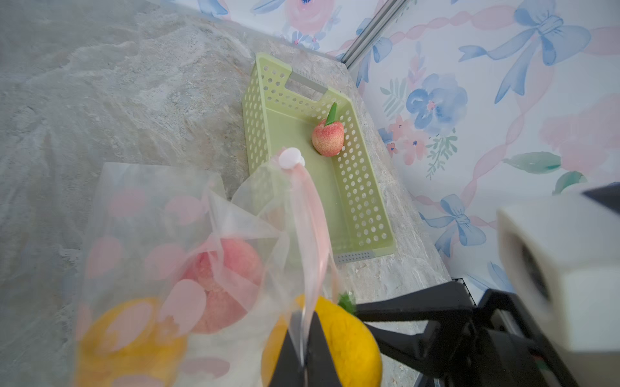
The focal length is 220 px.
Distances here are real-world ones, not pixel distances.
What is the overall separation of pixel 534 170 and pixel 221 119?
65.8cm

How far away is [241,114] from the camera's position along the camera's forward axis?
368 millimetres

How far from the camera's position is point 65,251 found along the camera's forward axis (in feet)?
0.628

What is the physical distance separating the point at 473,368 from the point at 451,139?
59.1 centimetres

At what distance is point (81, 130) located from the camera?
22.9cm

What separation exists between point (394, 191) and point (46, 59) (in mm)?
638

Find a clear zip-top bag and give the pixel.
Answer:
(168, 234)

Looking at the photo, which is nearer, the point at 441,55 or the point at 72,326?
the point at 72,326

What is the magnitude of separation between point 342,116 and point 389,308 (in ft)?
1.266

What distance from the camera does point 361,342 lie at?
0.103 m

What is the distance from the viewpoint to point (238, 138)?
0.346m

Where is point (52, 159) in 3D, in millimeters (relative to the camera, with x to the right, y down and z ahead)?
(-243, -34, 208)

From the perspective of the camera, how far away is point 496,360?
0.102m

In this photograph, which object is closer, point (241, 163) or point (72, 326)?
point (72, 326)

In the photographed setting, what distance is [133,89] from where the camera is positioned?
0.276 m

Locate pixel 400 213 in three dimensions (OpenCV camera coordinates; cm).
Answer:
(24.6, 4.3, 56.0)

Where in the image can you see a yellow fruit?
(128, 334)

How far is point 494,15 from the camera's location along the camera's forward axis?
48.1cm

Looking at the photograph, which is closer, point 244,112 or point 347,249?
point 244,112
